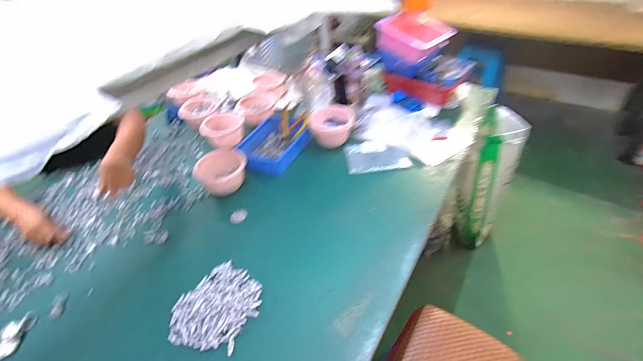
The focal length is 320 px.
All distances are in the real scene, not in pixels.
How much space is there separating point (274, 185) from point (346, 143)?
295 millimetres

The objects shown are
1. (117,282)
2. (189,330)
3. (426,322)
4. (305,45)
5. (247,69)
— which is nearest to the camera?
(189,330)

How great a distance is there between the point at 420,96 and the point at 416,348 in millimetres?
934

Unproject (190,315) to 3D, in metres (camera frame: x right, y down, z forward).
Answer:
(-0.283, 0.292, 0.687)

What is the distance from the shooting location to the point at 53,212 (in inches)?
37.66

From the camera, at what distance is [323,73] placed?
4.631ft

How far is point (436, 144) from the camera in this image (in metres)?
1.158

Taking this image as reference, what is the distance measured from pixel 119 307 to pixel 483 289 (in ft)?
4.944

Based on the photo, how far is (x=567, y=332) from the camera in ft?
4.713

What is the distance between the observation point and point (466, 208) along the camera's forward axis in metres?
1.616

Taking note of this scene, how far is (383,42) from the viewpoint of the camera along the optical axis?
1.226 m

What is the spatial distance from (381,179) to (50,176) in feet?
3.687

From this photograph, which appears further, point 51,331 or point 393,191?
point 393,191

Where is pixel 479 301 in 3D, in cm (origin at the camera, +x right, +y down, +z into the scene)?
(74.1, 56.8, 149.1)

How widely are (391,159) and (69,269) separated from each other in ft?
3.149

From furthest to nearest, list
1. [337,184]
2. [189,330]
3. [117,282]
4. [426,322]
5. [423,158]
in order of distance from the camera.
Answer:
[423,158]
[337,184]
[426,322]
[117,282]
[189,330]

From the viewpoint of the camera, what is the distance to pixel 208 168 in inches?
37.42

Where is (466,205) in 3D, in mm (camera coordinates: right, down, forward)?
(725, 124, 1595)

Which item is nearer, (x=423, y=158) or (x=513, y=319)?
(x=423, y=158)

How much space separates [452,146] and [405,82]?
348mm

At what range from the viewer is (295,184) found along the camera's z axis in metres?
1.055

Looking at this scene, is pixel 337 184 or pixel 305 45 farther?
pixel 305 45

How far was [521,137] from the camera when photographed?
1353 mm
